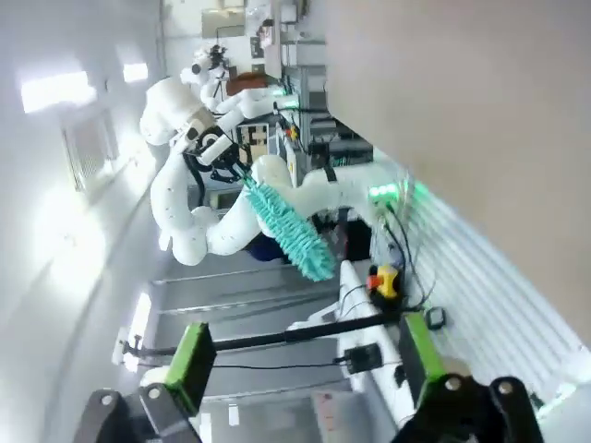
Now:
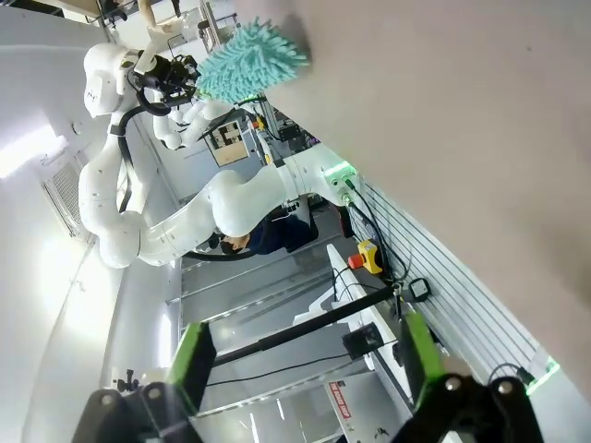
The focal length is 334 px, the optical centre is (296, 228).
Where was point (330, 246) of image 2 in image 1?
[344, 263]
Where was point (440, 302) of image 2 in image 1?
[452, 332]
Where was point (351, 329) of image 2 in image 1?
[343, 346]
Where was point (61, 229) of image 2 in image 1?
[68, 180]
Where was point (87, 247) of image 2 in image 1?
[88, 205]
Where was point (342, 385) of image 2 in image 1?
[329, 398]
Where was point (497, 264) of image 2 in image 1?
[563, 280]
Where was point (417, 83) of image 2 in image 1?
[533, 129]
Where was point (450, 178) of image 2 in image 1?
[539, 208]
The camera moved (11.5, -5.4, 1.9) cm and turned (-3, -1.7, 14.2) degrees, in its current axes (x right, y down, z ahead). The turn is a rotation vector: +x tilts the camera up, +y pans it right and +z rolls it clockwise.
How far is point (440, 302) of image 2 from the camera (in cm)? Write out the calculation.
In image 1: (452, 332)
Lens distortion: too large to triangulate
Depth by eye ≈ 67.0 cm
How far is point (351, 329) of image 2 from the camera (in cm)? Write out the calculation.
In image 1: (343, 346)
Lens distortion: too large to triangulate
Depth by eye ≈ 130.2 cm
